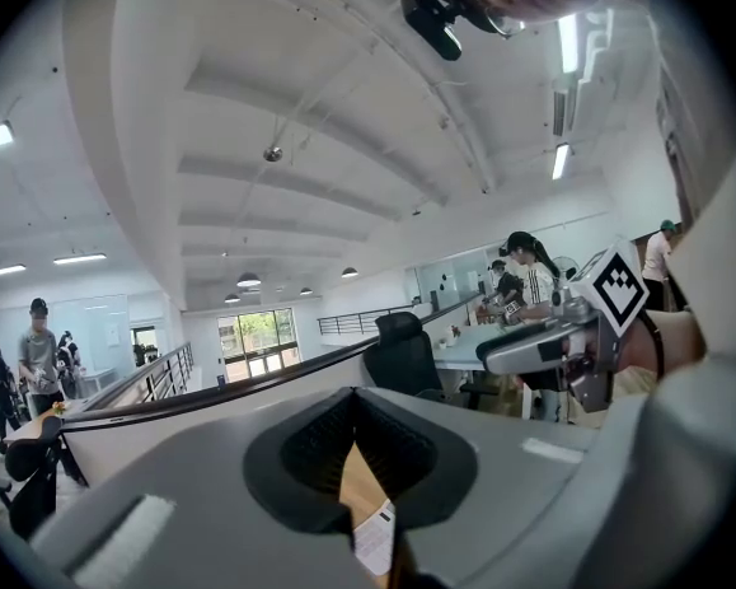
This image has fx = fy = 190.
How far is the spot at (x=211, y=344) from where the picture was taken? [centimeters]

It's about 504 centimeters away.

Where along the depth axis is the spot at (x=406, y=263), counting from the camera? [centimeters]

Roughly 581 centimeters from the viewpoint.

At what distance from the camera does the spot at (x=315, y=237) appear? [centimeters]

About 549 centimeters.

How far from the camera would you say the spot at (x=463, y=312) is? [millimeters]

Looks like 2511 millimeters.

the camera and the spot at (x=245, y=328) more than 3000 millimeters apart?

yes

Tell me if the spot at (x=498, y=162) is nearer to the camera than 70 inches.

no

